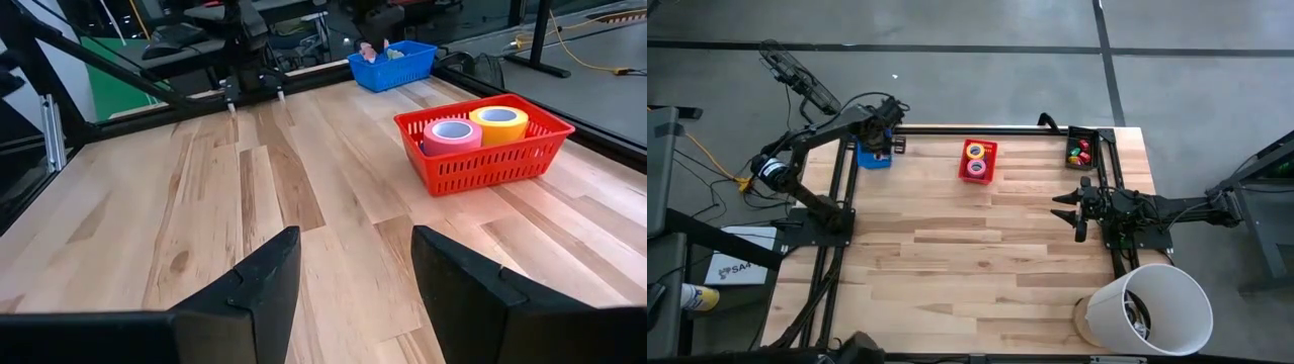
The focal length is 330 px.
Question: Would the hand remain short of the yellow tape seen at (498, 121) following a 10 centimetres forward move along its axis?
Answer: Yes

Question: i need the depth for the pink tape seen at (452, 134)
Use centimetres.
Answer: 36 centimetres

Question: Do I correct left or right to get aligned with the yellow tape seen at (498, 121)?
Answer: Right

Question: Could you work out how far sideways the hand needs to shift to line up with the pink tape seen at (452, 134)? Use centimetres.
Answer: Right 12 centimetres

